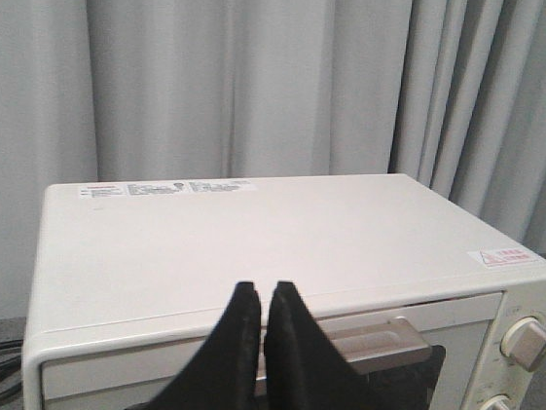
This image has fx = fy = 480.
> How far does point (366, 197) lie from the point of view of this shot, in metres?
Seen from the camera, point (366, 197) lies at a depth of 0.445 metres.
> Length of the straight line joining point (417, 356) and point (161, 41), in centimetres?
The direct distance between point (417, 356) and point (161, 41) works out to 37.3 centimetres.
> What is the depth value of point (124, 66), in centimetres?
Point (124, 66) is at a depth of 49.5 centimetres.
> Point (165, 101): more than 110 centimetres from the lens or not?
No
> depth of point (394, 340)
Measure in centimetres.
Seen from the camera, point (394, 340) lies at a depth of 28.3 centimetres.
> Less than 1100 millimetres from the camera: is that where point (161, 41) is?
Yes
